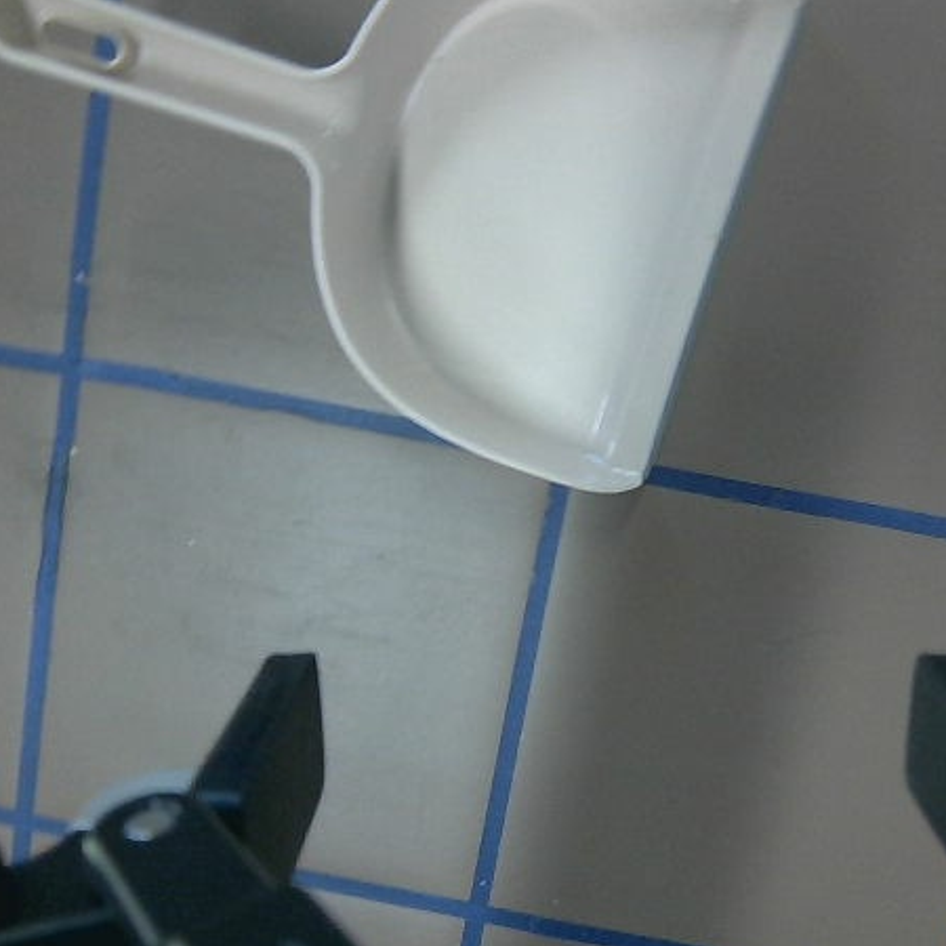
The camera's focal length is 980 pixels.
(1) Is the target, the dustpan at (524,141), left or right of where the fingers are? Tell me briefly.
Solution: Aligning the TCP with the dustpan at (524,141) requires a shift to the left.
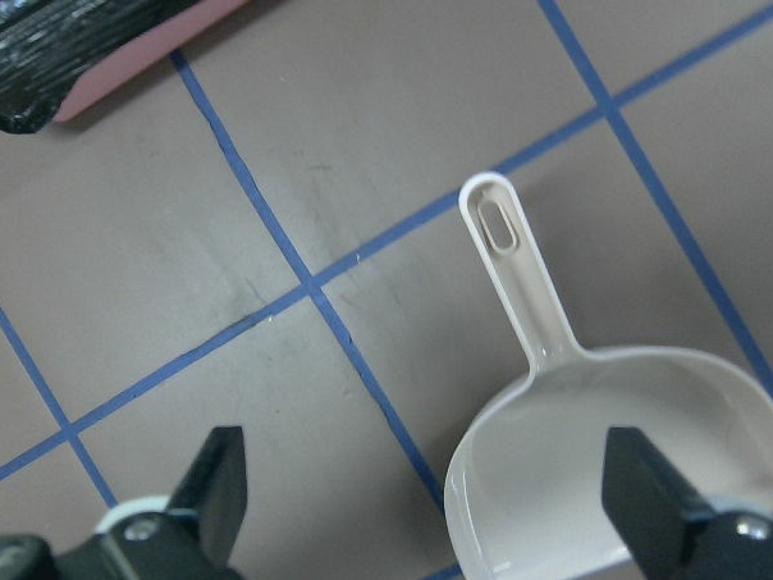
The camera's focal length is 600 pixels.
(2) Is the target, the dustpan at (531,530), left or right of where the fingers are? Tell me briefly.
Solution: Aligning the TCP with the dustpan at (531,530) requires a shift to the right.
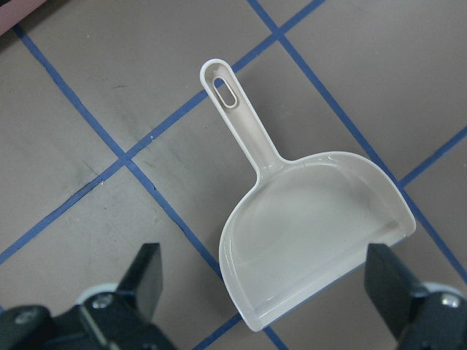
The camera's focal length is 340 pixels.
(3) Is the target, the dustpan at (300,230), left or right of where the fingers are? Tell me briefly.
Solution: Aligning the TCP with the dustpan at (300,230) requires a shift to the right.
